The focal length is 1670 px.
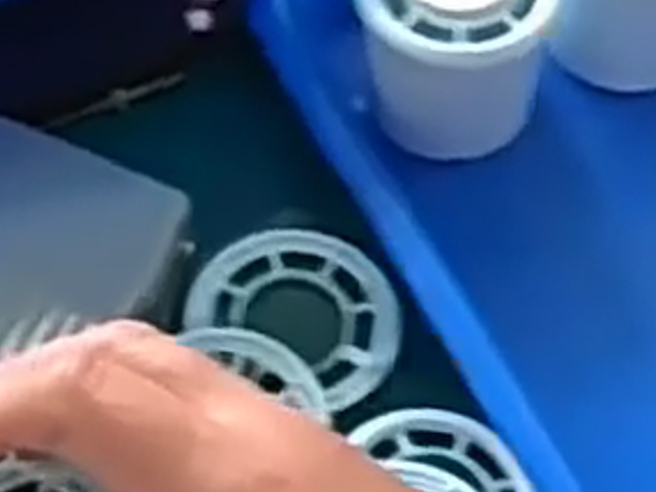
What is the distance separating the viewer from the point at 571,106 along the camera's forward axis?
1.669 ft

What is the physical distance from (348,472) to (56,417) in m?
0.063

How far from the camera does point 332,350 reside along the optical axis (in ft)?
1.520

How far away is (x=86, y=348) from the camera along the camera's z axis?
355 millimetres

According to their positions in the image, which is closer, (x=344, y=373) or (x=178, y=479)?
(x=178, y=479)

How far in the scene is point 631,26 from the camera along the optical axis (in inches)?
19.85

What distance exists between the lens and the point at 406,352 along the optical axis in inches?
18.38

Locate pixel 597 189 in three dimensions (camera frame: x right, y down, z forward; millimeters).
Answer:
(82, -17, 512)

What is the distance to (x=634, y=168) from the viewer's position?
516 millimetres

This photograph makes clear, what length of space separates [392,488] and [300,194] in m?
0.176

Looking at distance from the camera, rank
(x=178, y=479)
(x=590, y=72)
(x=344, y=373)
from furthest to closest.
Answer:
1. (x=590, y=72)
2. (x=344, y=373)
3. (x=178, y=479)

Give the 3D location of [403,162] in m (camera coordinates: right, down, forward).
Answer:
(0.022, -0.025, 0.492)

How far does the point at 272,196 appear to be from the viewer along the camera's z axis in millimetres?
518

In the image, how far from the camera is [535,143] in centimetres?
50.7

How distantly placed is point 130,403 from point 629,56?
0.231 metres

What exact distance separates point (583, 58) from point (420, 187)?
0.213ft

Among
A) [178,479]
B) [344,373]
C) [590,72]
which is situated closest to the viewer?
[178,479]

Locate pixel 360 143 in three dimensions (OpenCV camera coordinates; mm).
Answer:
(9, -29, 474)

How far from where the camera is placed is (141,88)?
510mm

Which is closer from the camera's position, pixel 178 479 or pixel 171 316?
pixel 178 479

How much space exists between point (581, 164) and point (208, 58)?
12.0 centimetres

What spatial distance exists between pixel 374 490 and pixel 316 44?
0.591 feet
